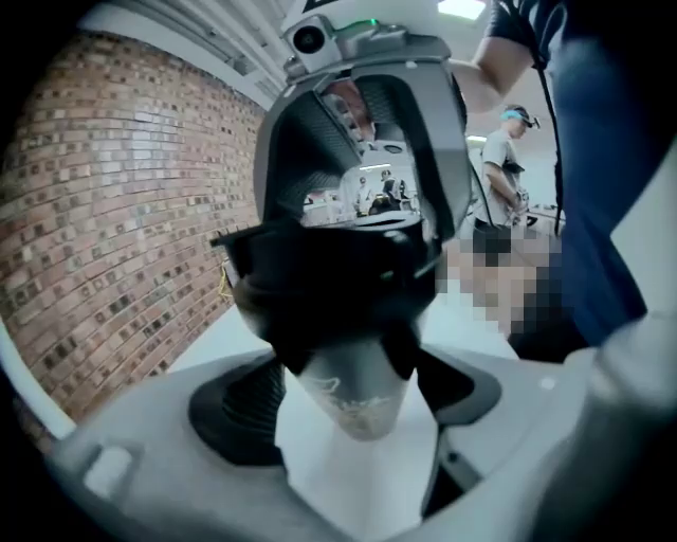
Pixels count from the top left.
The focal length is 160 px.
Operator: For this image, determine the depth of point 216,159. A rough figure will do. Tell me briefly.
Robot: From the viewpoint of this photo, point 216,159 is 81 cm away.
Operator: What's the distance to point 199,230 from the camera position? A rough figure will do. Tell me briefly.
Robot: Along the camera's viewing axis, point 199,230 is 75 cm out.
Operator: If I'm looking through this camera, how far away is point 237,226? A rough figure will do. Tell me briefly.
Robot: The z-distance from the camera to point 237,226 is 106 cm.
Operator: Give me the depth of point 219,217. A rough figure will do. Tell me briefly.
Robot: The distance from the camera to point 219,217 is 90 cm.
